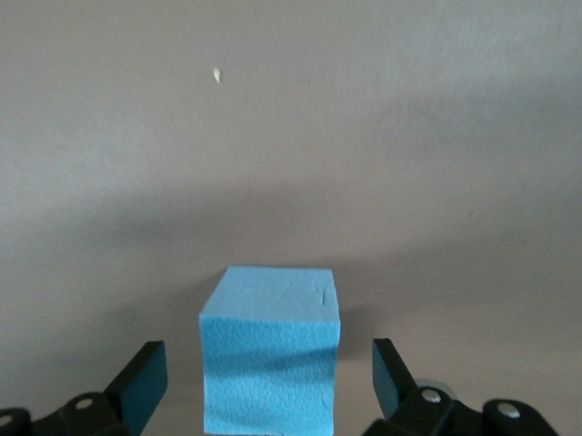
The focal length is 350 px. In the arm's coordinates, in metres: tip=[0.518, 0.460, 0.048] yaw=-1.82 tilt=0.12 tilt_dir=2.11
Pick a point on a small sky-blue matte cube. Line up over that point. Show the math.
Small sky-blue matte cube: at (270, 359)
Spot straight below the gripper: (270, 347)
Error right in the picture ~ 0.002 m
Error up in the picture ~ 0.007 m (as if seen from straight overhead; perspective puts the point's pixel below the landing spot)
Picture right, in the arm's axes = (cos(yaw), sin(yaw)) = (cos(-1.82), sin(-1.82)) = (-0.247, -0.969)
Picture up, in the arm's axes = (-sin(yaw), cos(yaw)) = (0.969, -0.247)
Move = error right * picture right + error up * picture up = 0.002 * (-0.247, -0.969) + 0.007 * (0.969, -0.247) = (0.006, -0.004) m
Goal = tip + move = (0.518, 0.460) + (0.006, -0.004) = (0.524, 0.456) m
Distance to move = sqrt(0.006**2 + (-0.004)**2) = 0.007 m
Lined up before the move (within 0.02 m)? 0.007 < 0.02, so yes
